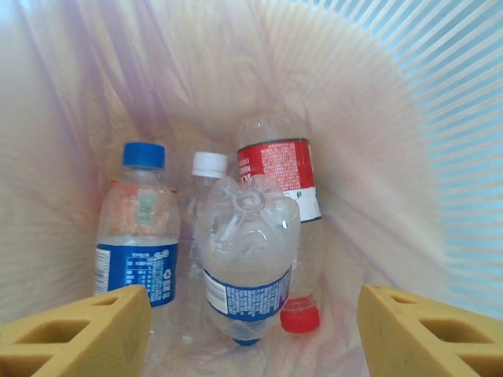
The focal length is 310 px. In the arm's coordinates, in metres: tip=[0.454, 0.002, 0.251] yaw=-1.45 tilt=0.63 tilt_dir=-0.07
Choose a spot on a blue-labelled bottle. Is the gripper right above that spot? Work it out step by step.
Blue-labelled bottle: at (138, 228)
Going straight down, the gripper lands at: (232, 271)
Gap right in the picture ≈ -0.061 m
Gap up in the picture ≈ 0.026 m
Picture right, in the arm's axes = (cos(yaw), sin(yaw)) = (cos(-1.45), sin(-1.45)) = (0.121, -0.993)
Picture up, in the arm's axes = (-sin(yaw), cos(yaw)) = (0.993, 0.121)
Move = gap right × picture right + gap up × picture up = -0.061 × (0.121, -0.993) + 0.026 × (0.993, 0.121) = (0.018, 0.064) m
Goal = tip + move = (0.454, 0.002) + (0.018, 0.064) = (0.472, 0.066) m
Distance to move = √(0.018² + 0.064²) = 0.066 m
Lined up (within 0.02 m)? 0.066 ≥ 0.02, so no
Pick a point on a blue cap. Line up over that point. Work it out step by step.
Blue cap: at (140, 155)
Going straight down, the gripper lands at: (232, 271)
Gap right in the picture ≈ -0.065 m
Gap up in the picture ≈ 0.078 m
Picture right, in the arm's axes = (cos(yaw), sin(yaw)) = (cos(-1.45), sin(-1.45)) = (0.121, -0.993)
Picture up, in the arm's axes = (-sin(yaw), cos(yaw)) = (0.993, 0.121)
Move = gap right × picture right + gap up × picture up = -0.065 × (0.121, -0.993) + 0.078 × (0.993, 0.121) = (0.070, 0.074) m
Goal = tip + move = (0.454, 0.002) + (0.070, 0.074) = (0.524, 0.076) m
Distance to move = √(0.070² + 0.074²) = 0.102 m
Already lined up (within 0.02 m)? 0.102 ≥ 0.02, so no
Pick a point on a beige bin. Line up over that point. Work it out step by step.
Beige bin: at (395, 82)
Going straight down, the gripper lands at: (232, 271)
Gap right in the picture ≈ 0.088 m
Gap up in the picture ≈ 0.104 m
Picture right, in the arm's axes = (cos(yaw), sin(yaw)) = (cos(-1.45), sin(-1.45)) = (0.121, -0.993)
Picture up, in the arm's axes = (-sin(yaw), cos(yaw)) = (0.993, 0.121)
Move = gap right × picture right + gap up × picture up = 0.088 × (0.121, -0.993) + 0.104 × (0.993, 0.121) = (0.114, -0.075) m
Goal = tip + move = (0.454, 0.002) + (0.114, -0.075) = (0.568, -0.073) m
Distance to move = √(0.114² + (-0.075)²) = 0.136 m
Already lined up (within 0.02 m)? 0.136 ≥ 0.02, so no
